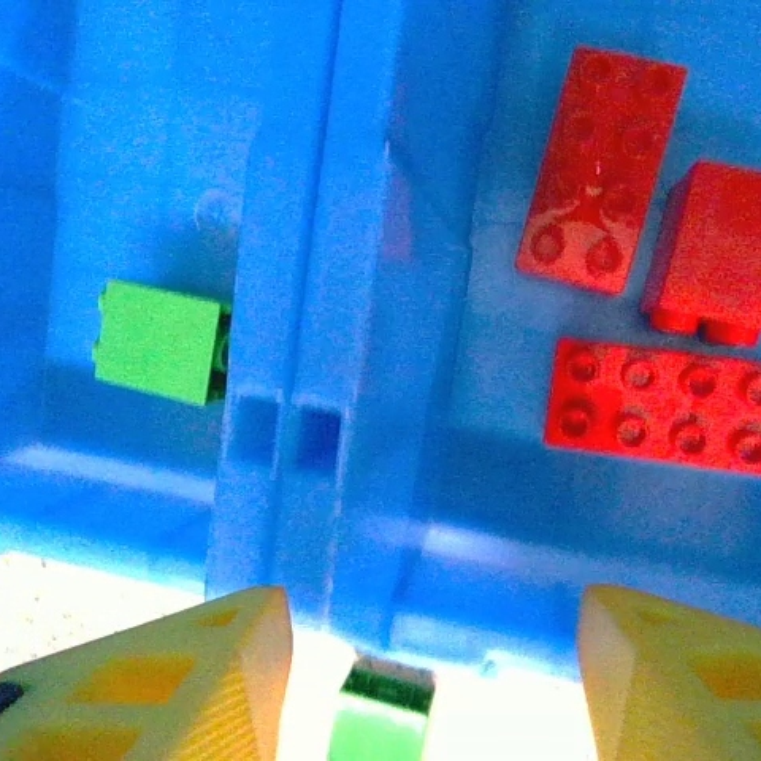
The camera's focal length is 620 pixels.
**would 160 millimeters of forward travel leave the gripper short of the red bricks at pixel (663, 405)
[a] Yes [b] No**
b

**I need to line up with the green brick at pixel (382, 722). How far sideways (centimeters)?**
Left: 1.5 centimeters

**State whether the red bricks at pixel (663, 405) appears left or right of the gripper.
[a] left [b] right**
b

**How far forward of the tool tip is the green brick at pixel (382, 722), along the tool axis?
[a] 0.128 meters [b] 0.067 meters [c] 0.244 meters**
b

